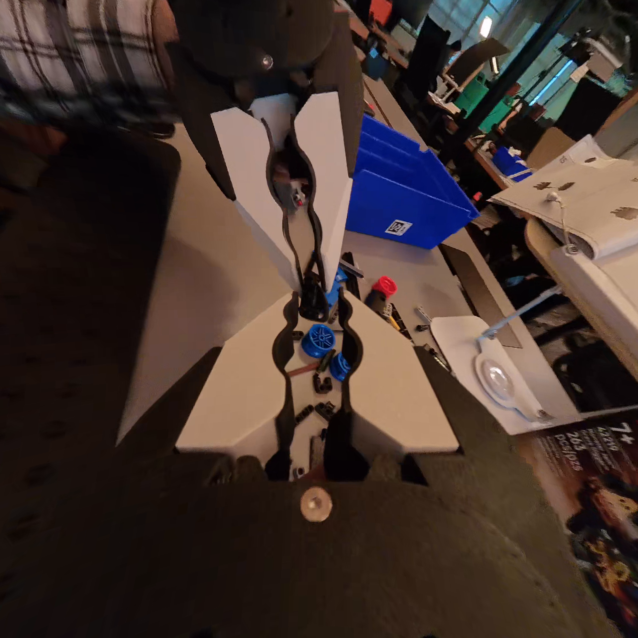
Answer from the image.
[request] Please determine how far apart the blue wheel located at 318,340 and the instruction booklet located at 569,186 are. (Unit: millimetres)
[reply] 369 millimeters
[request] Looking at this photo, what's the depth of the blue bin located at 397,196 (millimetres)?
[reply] 395 millimeters
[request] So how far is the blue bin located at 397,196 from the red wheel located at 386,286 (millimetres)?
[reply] 134 millimeters
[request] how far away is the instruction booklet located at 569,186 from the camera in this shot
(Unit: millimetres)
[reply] 334 millimeters
